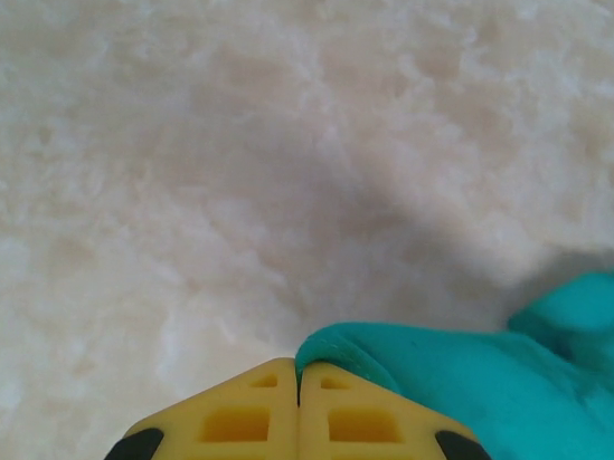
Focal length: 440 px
- From this vantage point, how far off is the surface at (559,203)?
- 32.7 centimetres
- Give an estimate of the distance between the t-shirt at (527,387) and the surface at (559,203).
- 14.5 centimetres
- Tell me how far it is between the surface at (137,131) and the surface at (545,25).
- 34.0 centimetres
- Less than 51 centimetres between the lens and the t-shirt at (527,387)? Return a boolean.
- True
- Is the surface at (303,369) in excess of 5 centimetres from the lens? Return a boolean.
- True
- What's the depth to the surface at (98,280)?
- 27.3 centimetres
- How far does the surface at (563,372) lie from the point of view of this shot?
- 26.5 centimetres
- Give me the depth of the surface at (545,25).
- 36.7 centimetres
